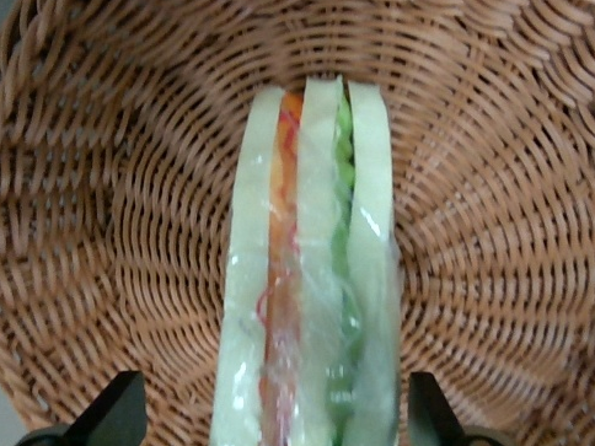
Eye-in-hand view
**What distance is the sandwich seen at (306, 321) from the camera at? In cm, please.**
12.9 cm.

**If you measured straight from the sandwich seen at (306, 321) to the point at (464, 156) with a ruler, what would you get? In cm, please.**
9.6 cm.

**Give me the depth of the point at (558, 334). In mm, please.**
196 mm.

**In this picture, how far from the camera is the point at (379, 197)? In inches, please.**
5.9 in.

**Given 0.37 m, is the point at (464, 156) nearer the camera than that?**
Yes.

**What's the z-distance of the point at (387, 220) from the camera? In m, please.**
0.148 m.

